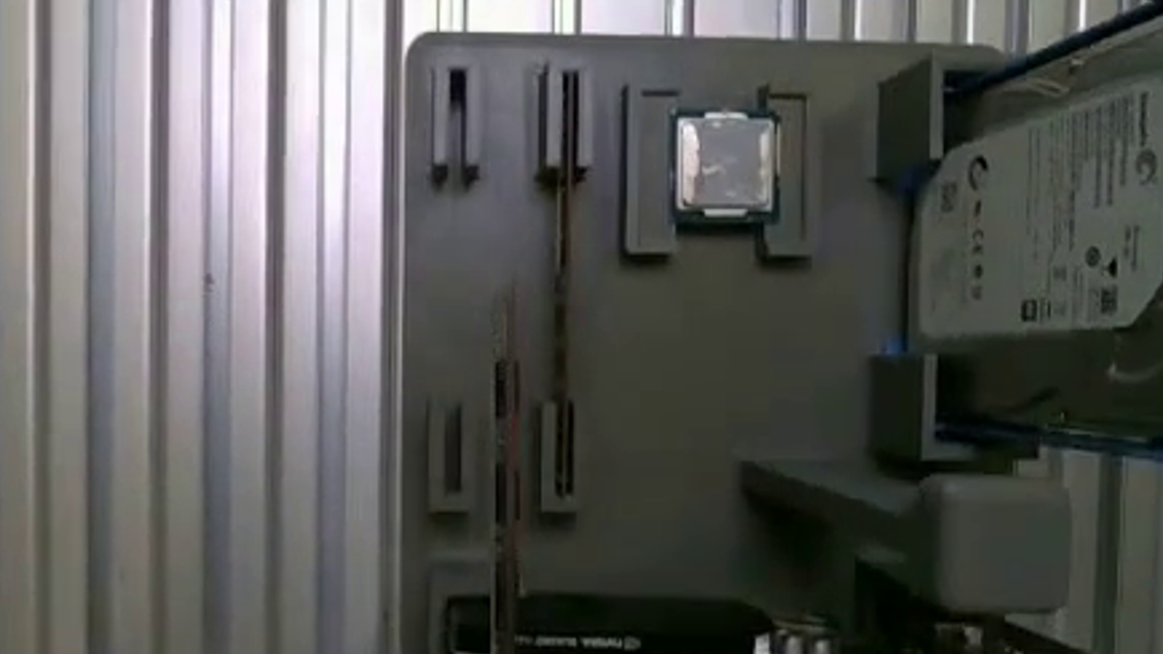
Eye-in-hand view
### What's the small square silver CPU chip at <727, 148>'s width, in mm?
33 mm

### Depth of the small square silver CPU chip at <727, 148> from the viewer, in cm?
34.4 cm

